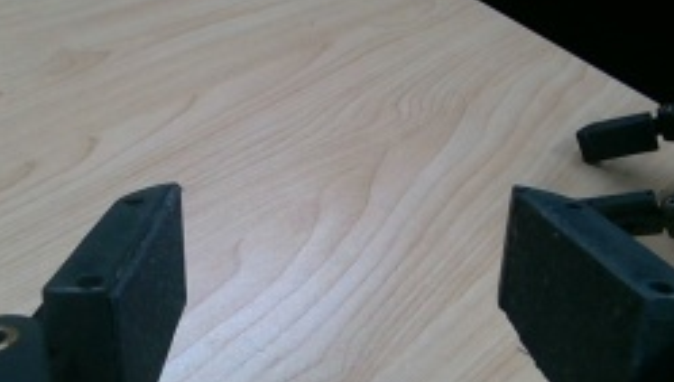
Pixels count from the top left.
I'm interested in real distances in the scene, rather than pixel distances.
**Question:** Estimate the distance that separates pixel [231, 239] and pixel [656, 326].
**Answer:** Approx. 0.213 meters.

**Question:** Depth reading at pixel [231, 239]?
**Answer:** Approx. 0.267 meters.

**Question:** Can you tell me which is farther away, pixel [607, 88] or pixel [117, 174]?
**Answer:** Pixel [607, 88].

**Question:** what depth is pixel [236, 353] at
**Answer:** Approx. 0.229 meters.

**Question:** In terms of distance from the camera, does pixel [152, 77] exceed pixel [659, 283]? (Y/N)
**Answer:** Y.

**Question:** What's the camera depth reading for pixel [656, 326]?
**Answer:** Approx. 0.072 meters.

